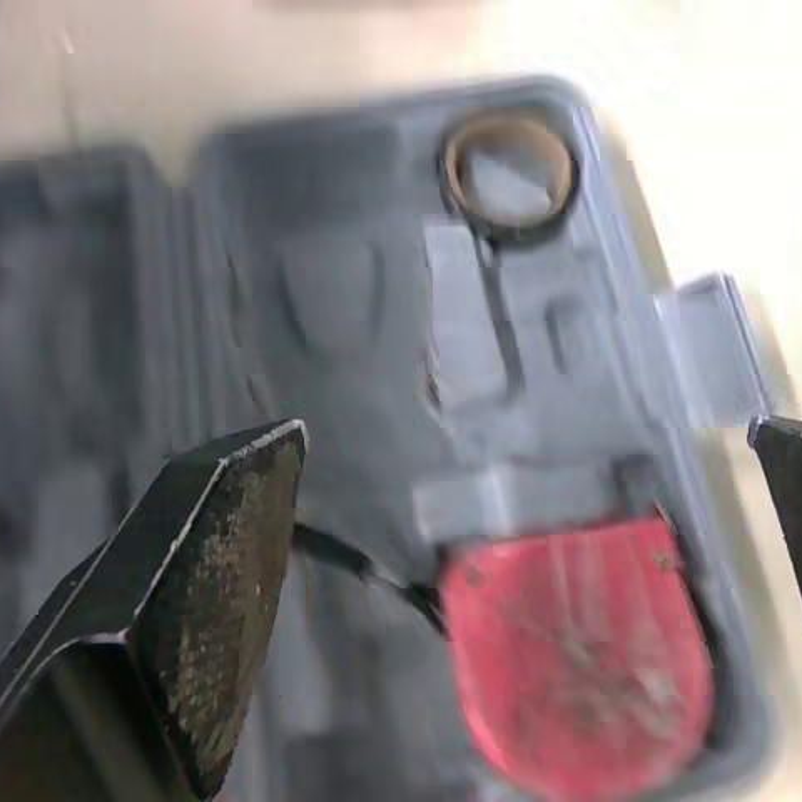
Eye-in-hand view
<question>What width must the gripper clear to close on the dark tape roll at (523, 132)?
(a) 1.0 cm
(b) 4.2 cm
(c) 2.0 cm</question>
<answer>(b) 4.2 cm</answer>
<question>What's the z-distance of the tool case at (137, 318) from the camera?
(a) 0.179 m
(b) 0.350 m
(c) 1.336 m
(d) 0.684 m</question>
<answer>(a) 0.179 m</answer>
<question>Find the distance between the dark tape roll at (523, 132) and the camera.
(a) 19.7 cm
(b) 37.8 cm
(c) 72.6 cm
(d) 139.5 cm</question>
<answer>(a) 19.7 cm</answer>
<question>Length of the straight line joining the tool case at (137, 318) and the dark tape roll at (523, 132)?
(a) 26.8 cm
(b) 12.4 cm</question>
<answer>(b) 12.4 cm</answer>
